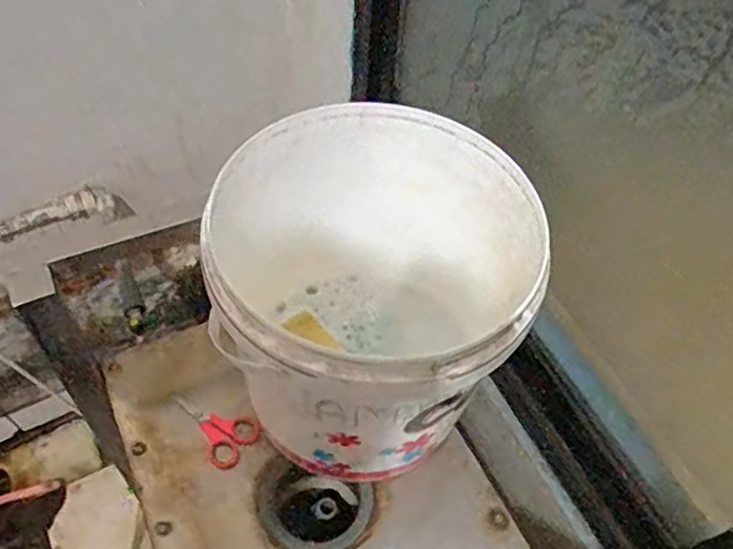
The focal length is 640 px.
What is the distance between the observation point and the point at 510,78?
621mm

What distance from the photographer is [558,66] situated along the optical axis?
0.55 metres

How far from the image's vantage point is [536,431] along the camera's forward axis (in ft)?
2.55

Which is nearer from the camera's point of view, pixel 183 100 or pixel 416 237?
pixel 416 237

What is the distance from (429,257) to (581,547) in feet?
1.25

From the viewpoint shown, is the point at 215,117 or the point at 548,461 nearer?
the point at 548,461

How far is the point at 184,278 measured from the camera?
1.34 meters

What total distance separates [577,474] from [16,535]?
1174 mm

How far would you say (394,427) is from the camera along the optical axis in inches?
23.45

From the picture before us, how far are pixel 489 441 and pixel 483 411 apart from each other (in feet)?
0.12

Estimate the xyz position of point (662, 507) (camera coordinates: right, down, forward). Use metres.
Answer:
(0.311, 0.245, 0.668)

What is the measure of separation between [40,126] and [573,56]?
797mm

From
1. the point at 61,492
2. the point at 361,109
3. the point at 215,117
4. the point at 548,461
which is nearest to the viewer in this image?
the point at 361,109

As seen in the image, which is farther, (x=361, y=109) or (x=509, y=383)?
(x=509, y=383)

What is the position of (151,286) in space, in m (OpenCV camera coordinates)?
(-0.431, 0.024, 1.274)

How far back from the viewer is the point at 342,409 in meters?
0.56

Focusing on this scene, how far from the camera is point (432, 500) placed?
0.73 meters

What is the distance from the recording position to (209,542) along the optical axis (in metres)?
0.69

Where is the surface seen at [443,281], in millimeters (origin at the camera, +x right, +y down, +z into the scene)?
(95, 8, 783)

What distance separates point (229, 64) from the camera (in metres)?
1.16

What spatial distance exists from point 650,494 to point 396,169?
1.463 feet

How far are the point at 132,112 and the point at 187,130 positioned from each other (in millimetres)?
133

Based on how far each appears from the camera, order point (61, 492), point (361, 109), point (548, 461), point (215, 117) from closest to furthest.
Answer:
point (361, 109)
point (548, 461)
point (215, 117)
point (61, 492)
